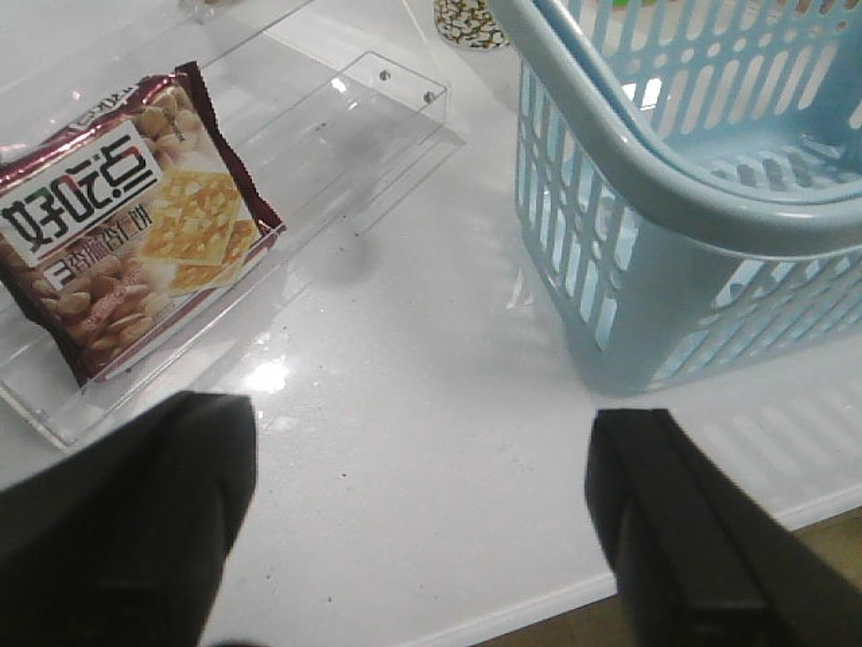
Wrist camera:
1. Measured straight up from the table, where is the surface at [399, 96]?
0.0 cm
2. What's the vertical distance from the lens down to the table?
33.8 cm
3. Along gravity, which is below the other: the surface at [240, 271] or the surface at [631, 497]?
The surface at [240, 271]
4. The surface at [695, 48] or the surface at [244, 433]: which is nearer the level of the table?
The surface at [695, 48]
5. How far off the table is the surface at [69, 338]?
5.0 cm
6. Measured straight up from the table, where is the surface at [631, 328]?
6.9 cm
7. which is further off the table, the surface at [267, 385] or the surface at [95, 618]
The surface at [95, 618]
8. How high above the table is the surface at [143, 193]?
9.1 cm
